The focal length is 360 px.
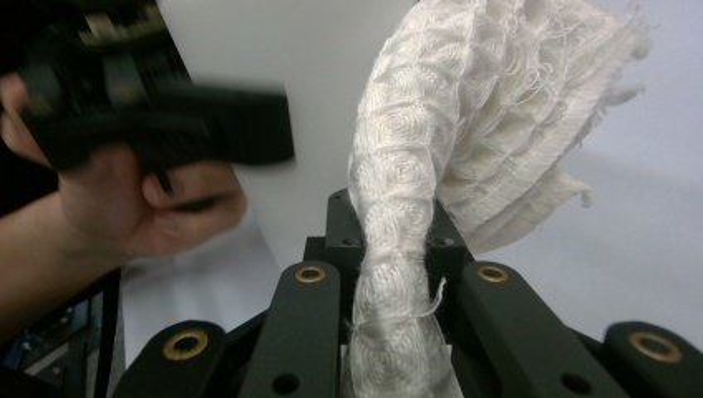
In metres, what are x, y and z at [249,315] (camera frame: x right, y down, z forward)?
(-0.060, 0.070, 0.214)

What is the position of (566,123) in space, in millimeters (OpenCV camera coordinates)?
(58, -20, 96)

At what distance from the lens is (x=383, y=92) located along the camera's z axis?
3.42 inches

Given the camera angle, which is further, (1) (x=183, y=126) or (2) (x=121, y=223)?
(2) (x=121, y=223)

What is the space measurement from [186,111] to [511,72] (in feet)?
0.29

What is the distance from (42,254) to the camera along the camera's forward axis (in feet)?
0.70

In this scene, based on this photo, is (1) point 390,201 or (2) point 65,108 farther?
(2) point 65,108

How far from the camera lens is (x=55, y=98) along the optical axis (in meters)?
0.10

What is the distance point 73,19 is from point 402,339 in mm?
169

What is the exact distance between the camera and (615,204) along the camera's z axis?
0.599 ft

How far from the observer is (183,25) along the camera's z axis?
0.11m

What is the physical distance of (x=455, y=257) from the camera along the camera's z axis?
78 mm

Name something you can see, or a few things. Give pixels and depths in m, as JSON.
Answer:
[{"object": "cloth", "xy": [465, 125], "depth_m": 0.094}]

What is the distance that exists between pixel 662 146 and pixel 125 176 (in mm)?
284

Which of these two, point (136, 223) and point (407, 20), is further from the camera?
point (136, 223)

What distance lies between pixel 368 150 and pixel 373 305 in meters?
0.04

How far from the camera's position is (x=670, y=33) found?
27.2 cm

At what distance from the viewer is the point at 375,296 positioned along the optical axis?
7.3 centimetres
